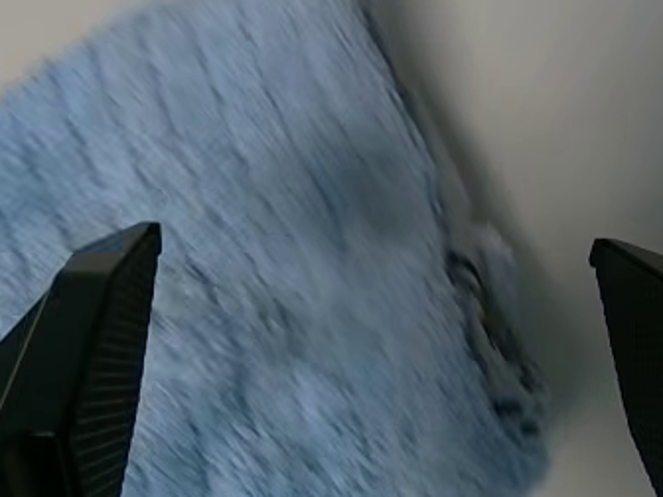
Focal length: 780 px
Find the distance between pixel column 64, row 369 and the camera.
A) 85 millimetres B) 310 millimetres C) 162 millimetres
A
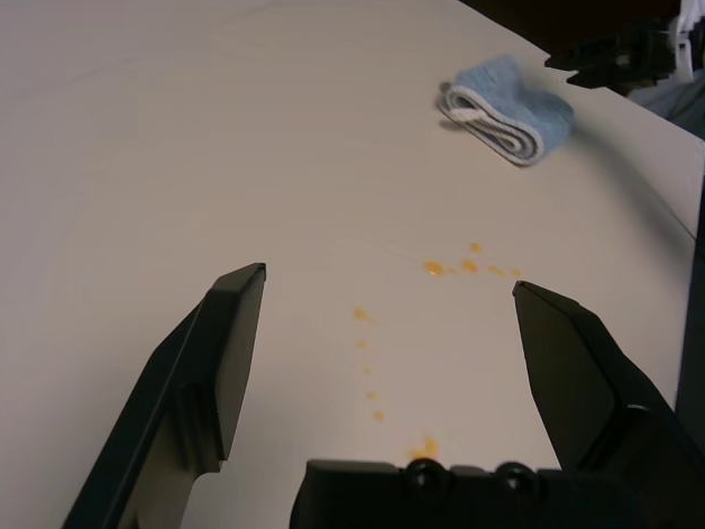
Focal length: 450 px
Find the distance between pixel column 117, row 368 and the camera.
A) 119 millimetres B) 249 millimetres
B
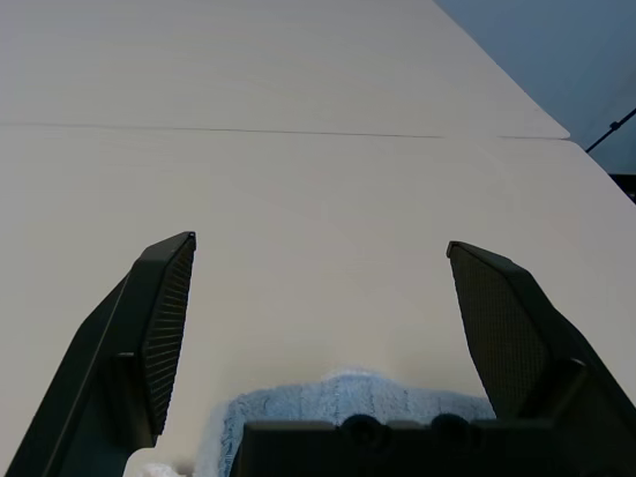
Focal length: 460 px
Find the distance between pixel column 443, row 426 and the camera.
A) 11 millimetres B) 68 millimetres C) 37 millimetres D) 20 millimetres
B
